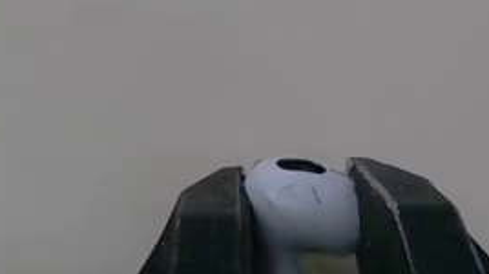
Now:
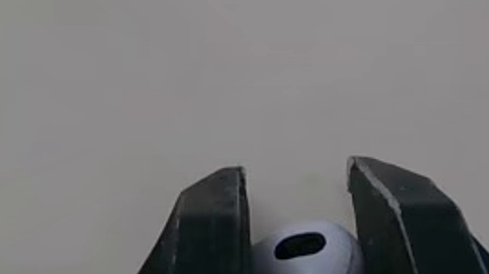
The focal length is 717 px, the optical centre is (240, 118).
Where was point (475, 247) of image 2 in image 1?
on the gripper
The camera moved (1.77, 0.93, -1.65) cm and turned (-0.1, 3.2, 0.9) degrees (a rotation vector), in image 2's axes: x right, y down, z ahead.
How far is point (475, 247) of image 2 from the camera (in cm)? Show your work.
In image 1: it moves with the camera, so can't triangulate
Depth by eye ≈ 7.2 cm
